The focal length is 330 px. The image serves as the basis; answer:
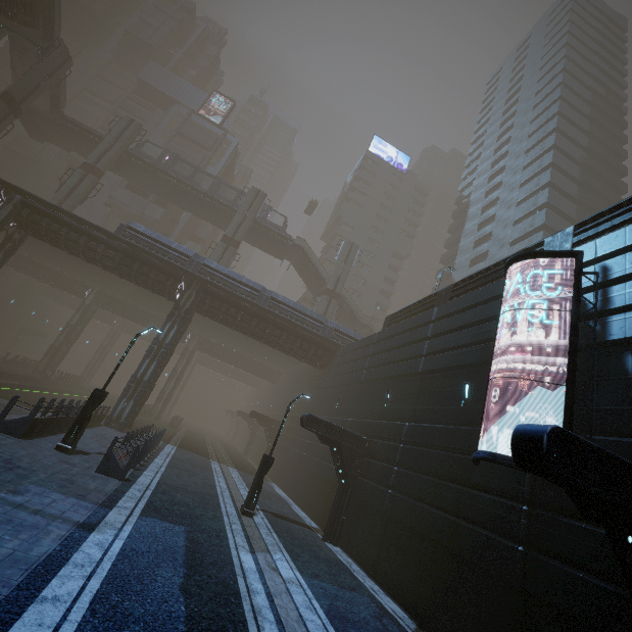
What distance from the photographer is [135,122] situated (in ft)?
127

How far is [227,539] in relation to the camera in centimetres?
1025

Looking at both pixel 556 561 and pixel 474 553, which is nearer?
pixel 556 561

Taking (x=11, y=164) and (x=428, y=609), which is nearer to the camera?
(x=428, y=609)

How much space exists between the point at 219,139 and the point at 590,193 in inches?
2196

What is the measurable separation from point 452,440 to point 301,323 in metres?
17.6

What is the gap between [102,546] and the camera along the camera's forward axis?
272 inches

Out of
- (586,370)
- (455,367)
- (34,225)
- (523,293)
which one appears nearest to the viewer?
(586,370)

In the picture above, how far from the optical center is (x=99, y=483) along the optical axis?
10618mm

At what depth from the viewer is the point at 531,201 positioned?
36.5 metres

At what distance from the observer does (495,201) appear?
145 ft

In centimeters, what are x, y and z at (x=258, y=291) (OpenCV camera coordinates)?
(-471, -204, 2688)

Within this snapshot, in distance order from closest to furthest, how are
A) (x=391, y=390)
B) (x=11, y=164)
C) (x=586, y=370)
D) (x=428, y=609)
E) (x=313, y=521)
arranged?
1. (x=586, y=370)
2. (x=428, y=609)
3. (x=391, y=390)
4. (x=313, y=521)
5. (x=11, y=164)

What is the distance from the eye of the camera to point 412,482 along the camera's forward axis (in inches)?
486

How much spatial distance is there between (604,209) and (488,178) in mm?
43615

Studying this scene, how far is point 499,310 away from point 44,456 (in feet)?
54.1

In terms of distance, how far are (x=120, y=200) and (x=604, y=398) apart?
55.2m

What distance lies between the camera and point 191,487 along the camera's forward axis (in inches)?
588

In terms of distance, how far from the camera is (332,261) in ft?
198

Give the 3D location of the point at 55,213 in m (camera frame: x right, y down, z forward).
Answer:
(-18.84, -7.41, 23.55)

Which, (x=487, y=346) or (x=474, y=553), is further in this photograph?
(x=487, y=346)

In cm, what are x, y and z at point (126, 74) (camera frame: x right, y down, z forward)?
(-4034, -5144, 6921)

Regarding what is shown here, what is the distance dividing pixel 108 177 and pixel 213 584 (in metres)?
62.7
